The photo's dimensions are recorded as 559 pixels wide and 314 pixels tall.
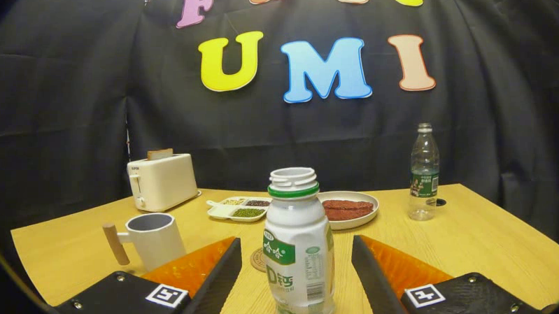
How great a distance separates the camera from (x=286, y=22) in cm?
84.3

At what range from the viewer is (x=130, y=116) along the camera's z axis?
108.5 centimetres

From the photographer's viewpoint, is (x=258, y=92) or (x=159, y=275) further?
(x=258, y=92)

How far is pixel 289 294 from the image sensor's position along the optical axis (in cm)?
15.6

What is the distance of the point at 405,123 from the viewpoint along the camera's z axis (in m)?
0.763

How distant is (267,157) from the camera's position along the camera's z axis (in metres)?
0.907

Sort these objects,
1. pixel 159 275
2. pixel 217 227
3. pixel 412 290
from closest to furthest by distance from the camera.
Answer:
pixel 412 290
pixel 159 275
pixel 217 227

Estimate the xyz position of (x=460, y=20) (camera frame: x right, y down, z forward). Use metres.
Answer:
(0.806, -0.722, 0.607)

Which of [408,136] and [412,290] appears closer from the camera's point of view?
[412,290]

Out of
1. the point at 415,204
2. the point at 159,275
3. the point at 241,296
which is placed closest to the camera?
the point at 159,275

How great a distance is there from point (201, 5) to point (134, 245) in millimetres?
1319

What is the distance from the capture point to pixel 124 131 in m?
1.084

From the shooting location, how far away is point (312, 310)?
159 mm

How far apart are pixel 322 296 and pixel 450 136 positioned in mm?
876

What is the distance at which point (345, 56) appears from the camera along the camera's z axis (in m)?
0.797

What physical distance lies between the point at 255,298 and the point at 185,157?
59.3 centimetres

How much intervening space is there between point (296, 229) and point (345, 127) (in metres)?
0.733

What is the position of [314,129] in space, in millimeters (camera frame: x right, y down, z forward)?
(131, -118, 853)

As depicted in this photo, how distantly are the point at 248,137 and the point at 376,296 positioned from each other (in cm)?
87.2

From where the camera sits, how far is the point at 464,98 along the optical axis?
2.202 ft

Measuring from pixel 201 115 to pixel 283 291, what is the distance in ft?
3.101

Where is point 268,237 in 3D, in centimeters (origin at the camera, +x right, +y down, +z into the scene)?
(-0.9, 6.9, 16.1)
